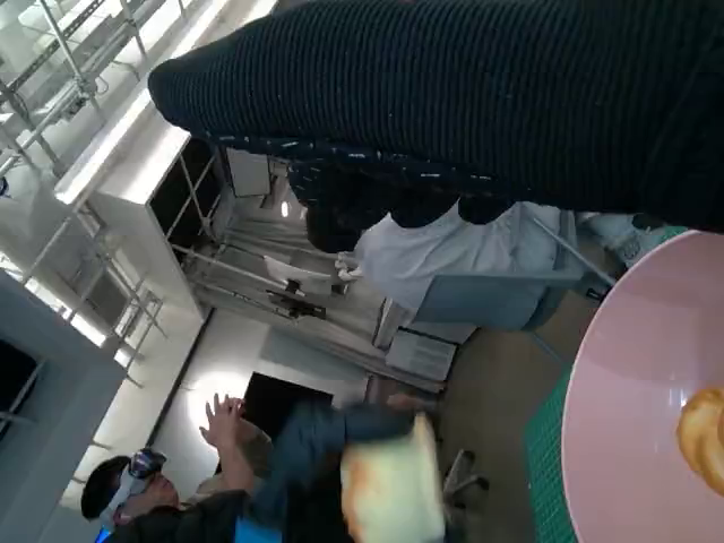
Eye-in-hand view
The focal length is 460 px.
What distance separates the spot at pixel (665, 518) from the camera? 0.249 meters
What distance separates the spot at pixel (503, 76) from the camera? 0.066 meters
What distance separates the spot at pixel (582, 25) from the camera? 0.062 meters
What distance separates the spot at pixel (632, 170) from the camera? 0.065 meters
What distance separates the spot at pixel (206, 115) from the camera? 0.083 meters
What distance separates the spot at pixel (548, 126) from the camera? 0.066 meters
